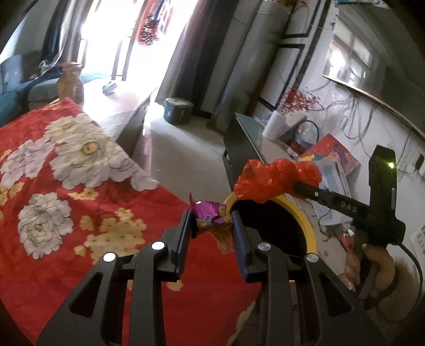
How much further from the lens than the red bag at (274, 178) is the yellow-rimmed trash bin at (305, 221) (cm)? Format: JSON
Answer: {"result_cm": 17.9}
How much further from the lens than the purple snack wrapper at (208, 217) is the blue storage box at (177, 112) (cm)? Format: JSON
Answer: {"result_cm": 153.7}
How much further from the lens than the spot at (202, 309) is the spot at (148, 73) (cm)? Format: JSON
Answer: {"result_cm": 193.1}
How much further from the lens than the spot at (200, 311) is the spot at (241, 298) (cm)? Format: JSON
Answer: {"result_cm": 2.2}
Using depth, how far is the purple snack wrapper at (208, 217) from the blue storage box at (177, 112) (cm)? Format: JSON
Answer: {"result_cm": 173.2}
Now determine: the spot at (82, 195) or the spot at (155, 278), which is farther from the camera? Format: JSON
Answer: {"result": "spot at (82, 195)"}
